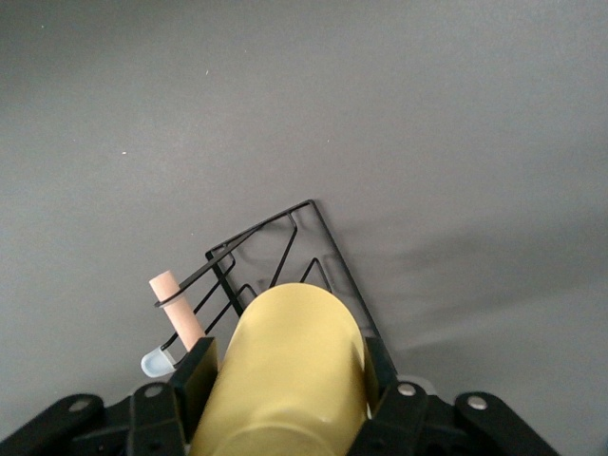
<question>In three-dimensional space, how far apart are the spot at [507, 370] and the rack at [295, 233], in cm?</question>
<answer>about 25.9 cm</answer>
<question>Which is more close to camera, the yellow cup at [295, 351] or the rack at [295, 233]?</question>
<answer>the yellow cup</answer>
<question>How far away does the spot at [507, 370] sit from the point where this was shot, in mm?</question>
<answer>about 373 mm</answer>
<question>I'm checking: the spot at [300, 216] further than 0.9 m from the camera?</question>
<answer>no</answer>
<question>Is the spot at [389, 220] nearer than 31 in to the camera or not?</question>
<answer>yes</answer>
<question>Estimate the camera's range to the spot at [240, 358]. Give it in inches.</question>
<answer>about 5.6 in</answer>
